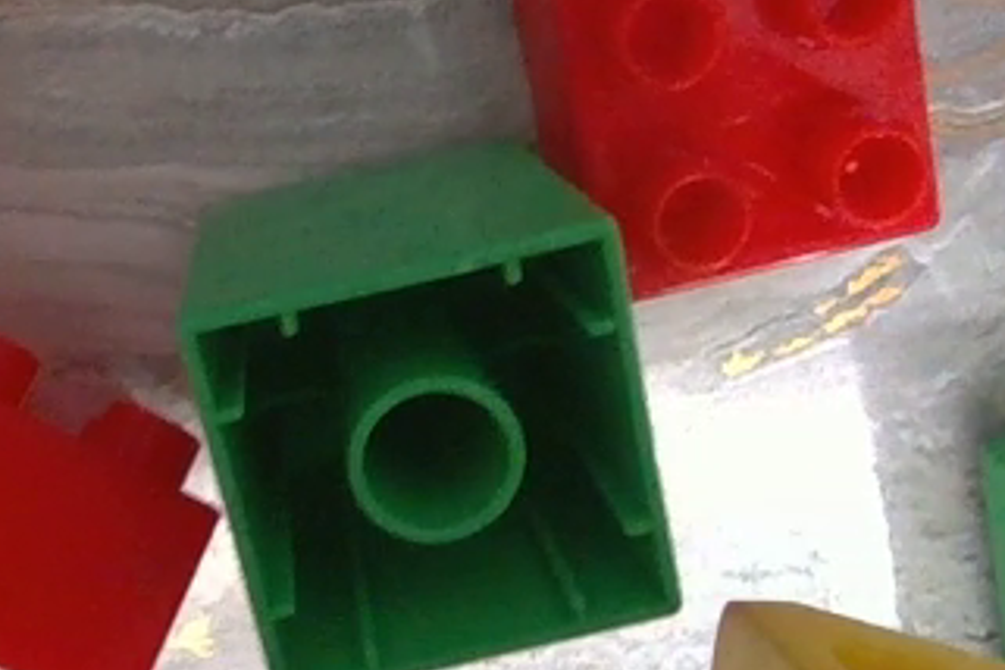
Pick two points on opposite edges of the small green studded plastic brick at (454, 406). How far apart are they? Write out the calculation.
True size ≈ 3.1 cm
Opposite edges: (217, 462), (637, 363)
Apparent size = √((637 − 217)² + (462 − 363)²) = 432 px
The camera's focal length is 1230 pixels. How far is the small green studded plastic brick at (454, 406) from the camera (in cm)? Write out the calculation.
Distance from the camera = focal length × true size / apparent size = 1230 × 3.1 / 432 = 8.8 cm
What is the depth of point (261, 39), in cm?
12.4
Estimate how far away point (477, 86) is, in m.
0.126
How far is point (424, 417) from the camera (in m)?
0.103
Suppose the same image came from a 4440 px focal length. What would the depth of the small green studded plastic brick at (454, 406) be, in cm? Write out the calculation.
Distance from the camera = focal length × true size / apparent size = 4440 × 3.1 / 432 = 31.9 cm
